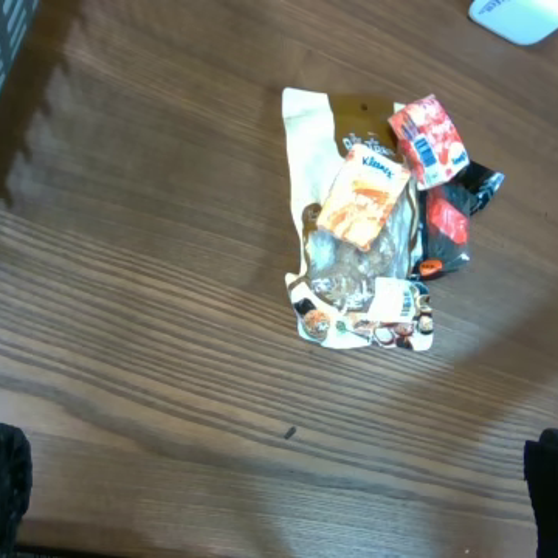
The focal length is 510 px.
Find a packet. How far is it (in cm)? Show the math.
Position in the image: (433, 149)
Edges: (411, 103), (448, 180)
Span in the image = √((448 − 411)² + (180 − 103)²) = 85 px
True span ≈ 7.4 cm
Distance from the camera = focal length × true span ÷ span in the image = 510 × 7.4 ÷ 85 = 44.4 cm
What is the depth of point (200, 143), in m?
0.414
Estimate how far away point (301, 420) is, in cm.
44.7
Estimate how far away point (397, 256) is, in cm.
45.3
